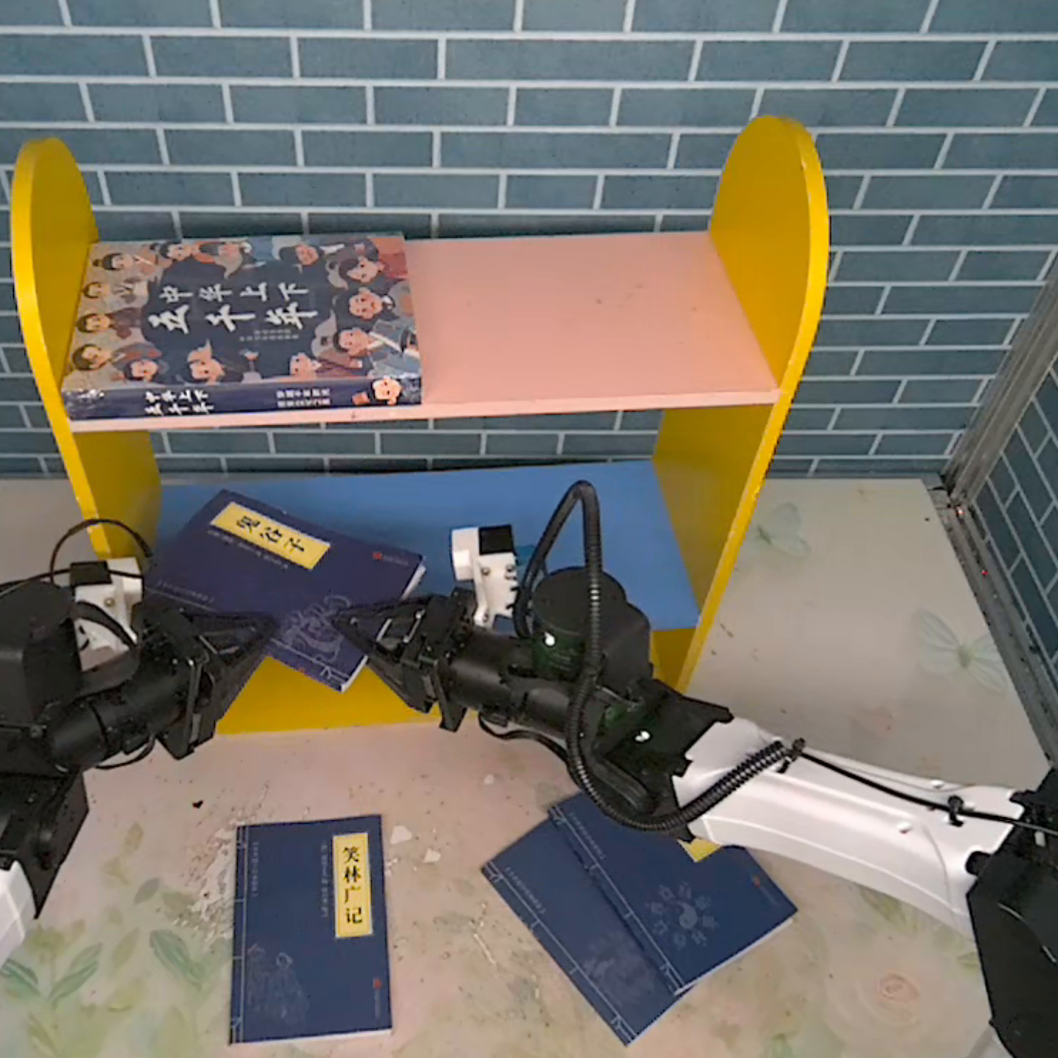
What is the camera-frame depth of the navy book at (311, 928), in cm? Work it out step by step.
Actual size ≈ 19.0 cm
Opposite edges: (311, 814), (311, 1041)
Size in the image = 1041 - 814 = 227 px
Focal length ≈ 1050 px
Depth = focal length * actual size / size in the image = 1050 * 19.0 / 227 = 87.9 cm
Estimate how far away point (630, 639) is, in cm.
62.2
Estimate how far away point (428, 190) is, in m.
0.999
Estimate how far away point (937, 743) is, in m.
1.029
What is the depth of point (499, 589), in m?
0.764
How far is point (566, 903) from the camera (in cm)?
90.5
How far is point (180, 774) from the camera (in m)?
0.993
